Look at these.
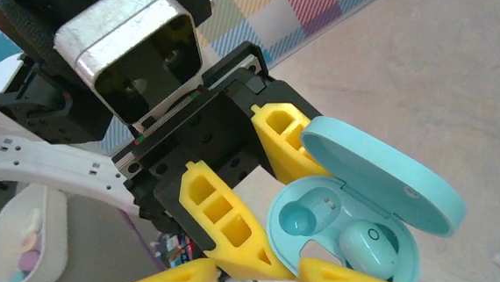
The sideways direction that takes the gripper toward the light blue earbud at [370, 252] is right.
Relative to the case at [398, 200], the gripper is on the left.
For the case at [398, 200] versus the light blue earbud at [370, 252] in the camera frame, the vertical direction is up.
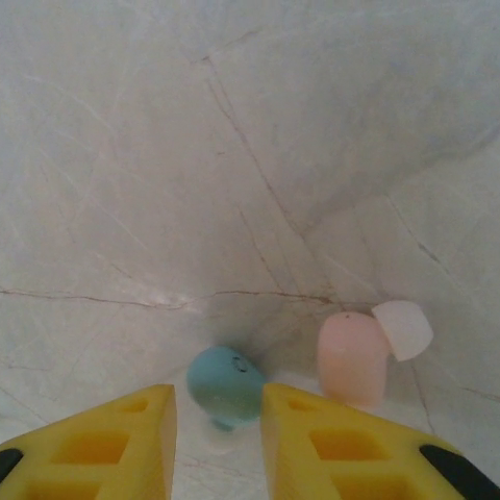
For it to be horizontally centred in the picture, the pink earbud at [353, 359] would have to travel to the left.
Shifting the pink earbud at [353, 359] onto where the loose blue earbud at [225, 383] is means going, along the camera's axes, 1.0 inches left, 0.3 inches down and 0.5 inches forward.
